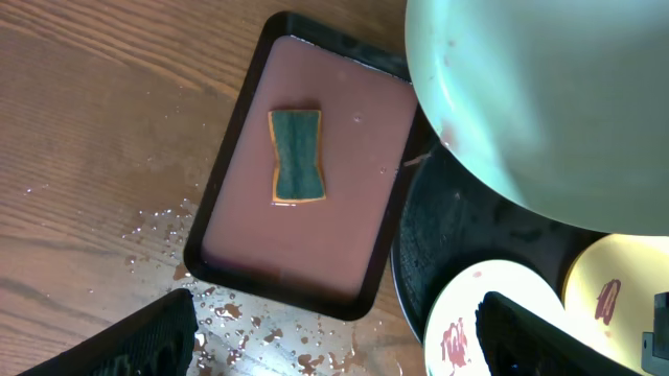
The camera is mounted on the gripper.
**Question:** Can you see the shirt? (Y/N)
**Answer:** N

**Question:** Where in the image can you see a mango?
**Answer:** No mango in this image

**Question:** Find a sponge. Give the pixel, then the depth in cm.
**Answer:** 297,157, 35.2 cm

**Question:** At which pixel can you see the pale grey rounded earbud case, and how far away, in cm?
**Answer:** Not found

